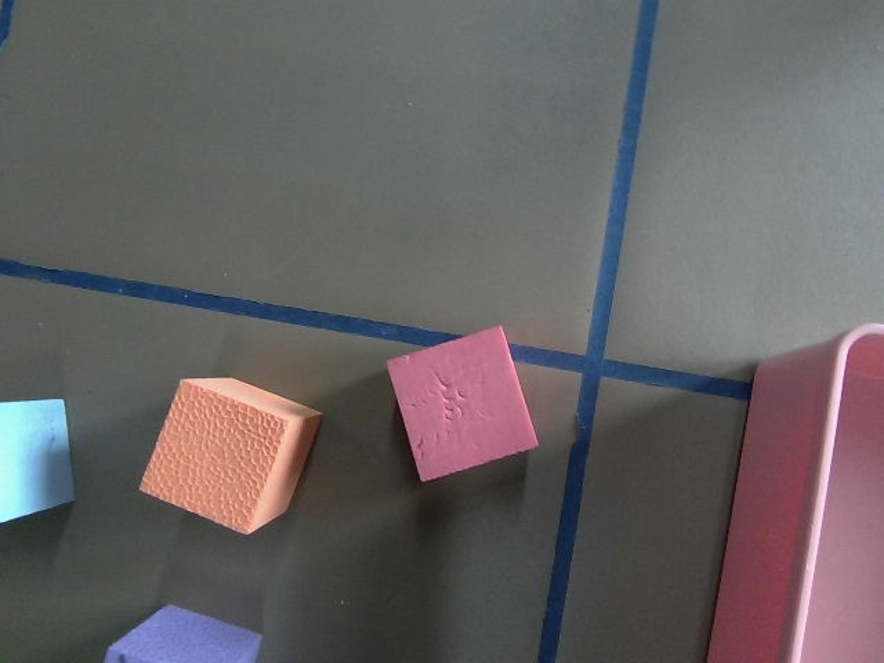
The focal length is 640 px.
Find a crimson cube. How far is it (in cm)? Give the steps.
Location: (460, 421)
Endpoints: (442, 342), (481, 465)
Size in pixels = √((481 − 442)² + (465 − 342)²) = 129 px
True size ≈ 6.2 cm
Depth = focal length × true size ÷ size in pixels = 640 × 6.2 ÷ 129 = 30.8 cm
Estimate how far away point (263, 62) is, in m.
0.391
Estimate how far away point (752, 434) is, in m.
0.339
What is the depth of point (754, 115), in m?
0.365
